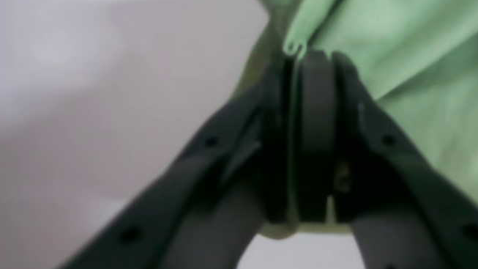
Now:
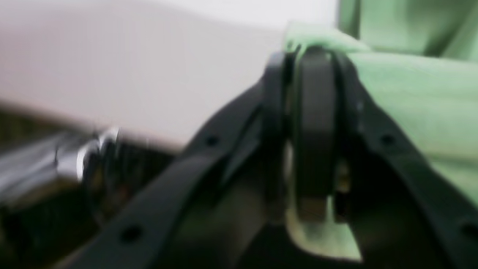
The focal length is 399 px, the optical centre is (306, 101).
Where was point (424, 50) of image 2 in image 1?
hidden
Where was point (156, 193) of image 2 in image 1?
on the gripper
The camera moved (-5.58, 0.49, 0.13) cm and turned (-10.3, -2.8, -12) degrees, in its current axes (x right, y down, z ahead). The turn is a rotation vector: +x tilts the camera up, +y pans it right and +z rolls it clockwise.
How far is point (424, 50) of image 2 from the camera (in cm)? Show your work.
Same point in image 1: hidden, so can't triangulate
Estimated depth ~ 16.1 cm
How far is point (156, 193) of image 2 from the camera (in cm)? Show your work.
Same point in image 1: it moves with the camera, so can't triangulate
Estimated depth ~ 7.0 cm
